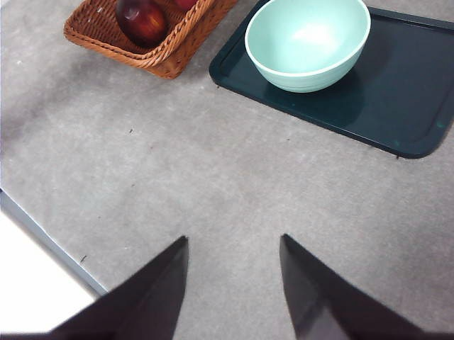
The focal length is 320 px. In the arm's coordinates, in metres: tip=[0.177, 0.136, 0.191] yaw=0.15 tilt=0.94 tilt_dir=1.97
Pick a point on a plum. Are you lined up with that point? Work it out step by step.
Plum: pixel (142, 20)
Spot straight below the gripper: (298, 305)
Gap right in the image ≈ -0.153 m
Gap up in the image ≈ 0.331 m
Image right, in the arm's axes = (cos(yaw), sin(yaw)) = (cos(0.15), sin(0.15)) = (0.989, 0.149)
Image up, in the arm's axes = (-sin(yaw), cos(yaw)) = (-0.149, 0.989)
Move = gap right × image right + gap up × image up = -0.153 × (0.989, 0.149) + 0.331 × (-0.149, 0.989) = (-0.201, 0.305) m
New position = tip + move = (0.177, 0.136) + (-0.201, 0.305) = (-0.024, 0.441) m
Distance to move = √((-0.201)² + 0.305²) = 0.365 m
Lined up (within 0.02 m)? 0.365 ≥ 0.02, so no
